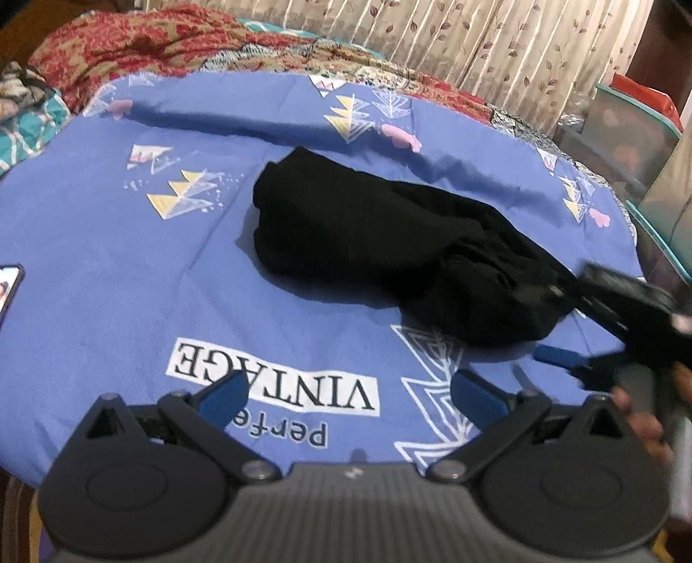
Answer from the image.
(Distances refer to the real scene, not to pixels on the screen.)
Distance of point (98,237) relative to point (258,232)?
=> Approximately 191mm
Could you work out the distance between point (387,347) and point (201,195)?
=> Approximately 291mm
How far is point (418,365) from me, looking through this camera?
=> Approximately 291mm
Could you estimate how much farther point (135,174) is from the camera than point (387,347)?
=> Approximately 60mm
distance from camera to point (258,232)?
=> Approximately 311mm
